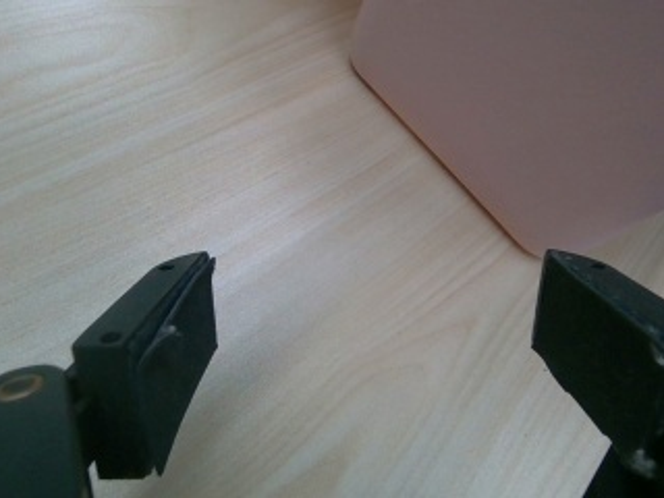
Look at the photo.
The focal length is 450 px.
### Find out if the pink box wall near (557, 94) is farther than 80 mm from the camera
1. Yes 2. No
1. Yes

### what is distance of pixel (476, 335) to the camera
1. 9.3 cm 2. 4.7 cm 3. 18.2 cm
3. 18.2 cm

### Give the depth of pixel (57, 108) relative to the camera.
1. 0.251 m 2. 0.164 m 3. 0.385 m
2. 0.164 m

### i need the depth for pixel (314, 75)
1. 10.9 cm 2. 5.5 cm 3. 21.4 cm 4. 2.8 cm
3. 21.4 cm

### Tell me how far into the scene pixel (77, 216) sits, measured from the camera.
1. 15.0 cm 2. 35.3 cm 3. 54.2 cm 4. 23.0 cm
1. 15.0 cm

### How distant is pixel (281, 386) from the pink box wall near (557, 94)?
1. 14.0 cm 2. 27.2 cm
1. 14.0 cm

